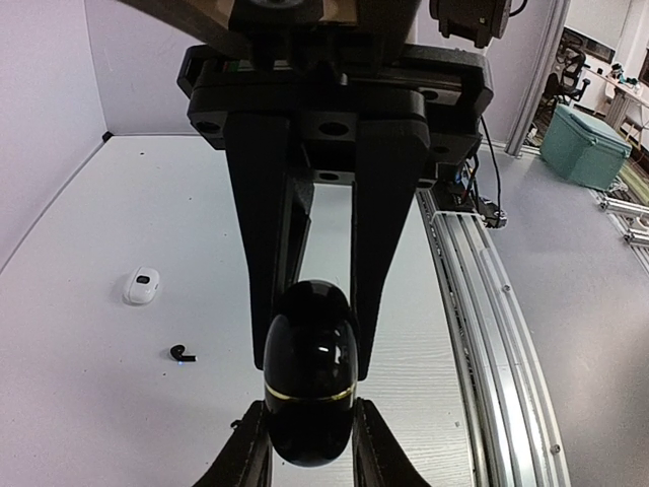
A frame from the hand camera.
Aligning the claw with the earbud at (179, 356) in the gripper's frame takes 155 mm to the left and 190 mm down.
